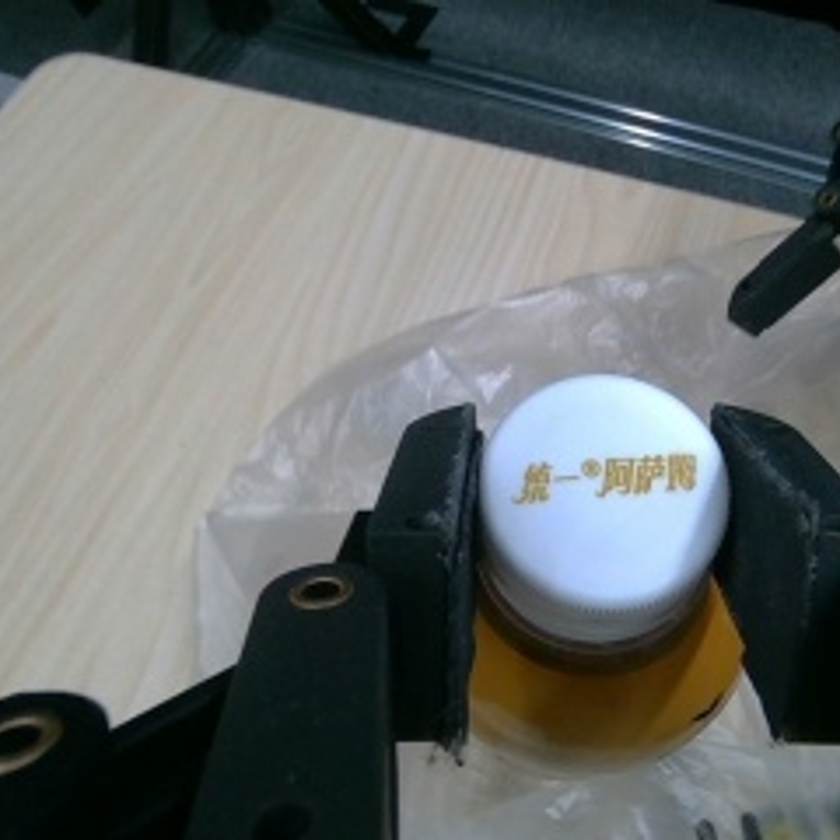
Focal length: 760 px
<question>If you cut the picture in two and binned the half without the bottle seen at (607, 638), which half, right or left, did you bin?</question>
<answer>left</answer>
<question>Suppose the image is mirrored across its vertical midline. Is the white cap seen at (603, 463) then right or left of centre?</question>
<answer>left</answer>
